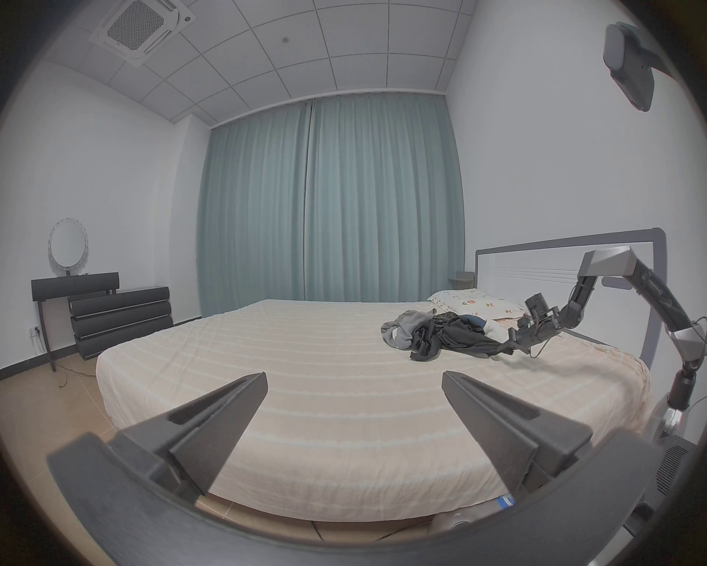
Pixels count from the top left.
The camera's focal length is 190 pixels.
### At what distance from the camera does pixel (422, 113) appear (cm)? Digits only.
170

### What's the 3D distance pixel (329, 322) to pixel (349, 145) (cm)? Digits only.
192

### closest to cam between pixel (229, 227) and pixel (329, 322)?
pixel (329, 322)

